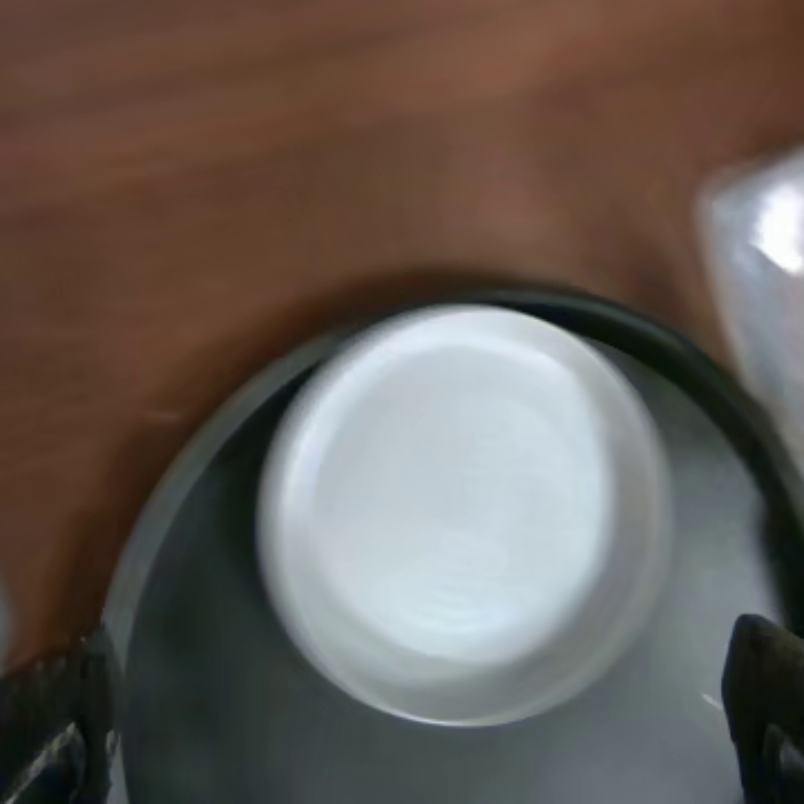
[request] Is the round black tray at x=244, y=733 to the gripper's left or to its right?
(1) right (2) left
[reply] 2
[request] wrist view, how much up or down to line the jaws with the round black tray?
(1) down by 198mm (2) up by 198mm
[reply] 1
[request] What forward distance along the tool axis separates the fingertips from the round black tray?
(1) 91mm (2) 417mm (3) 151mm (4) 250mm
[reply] 3
